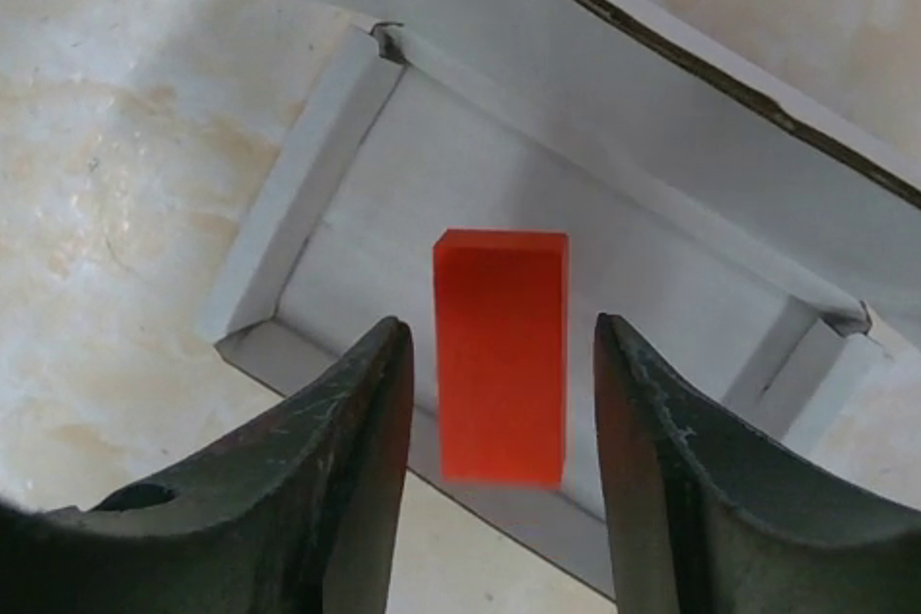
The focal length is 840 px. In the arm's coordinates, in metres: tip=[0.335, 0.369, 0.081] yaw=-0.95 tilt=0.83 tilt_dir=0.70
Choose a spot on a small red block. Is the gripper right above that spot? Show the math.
Small red block: pixel (498, 269)
Going straight down, the gripper lands at: (502, 331)
Gap right in the image ≈ 0.000 m
Gap up in the image ≈ 0.011 m
Image right, in the arm's axes = (cos(yaw), sin(yaw)) = (cos(-0.95), sin(-0.95)) = (0.582, -0.813)
Image up, in the arm's axes = (-sin(yaw), cos(yaw)) = (0.813, 0.582)
Move = gap right × image right + gap up × image up = 0.000 × (0.582, -0.813) + 0.011 × (0.813, 0.582) = (0.009, 0.006) m
New position = tip + move = (0.335, 0.369) + (0.009, 0.006) = (0.344, 0.375) m
Distance to move = √(0.009² + 0.006²) = 0.011 m
Lined up (within 0.02 m)? 0.011 < 0.02, so yes
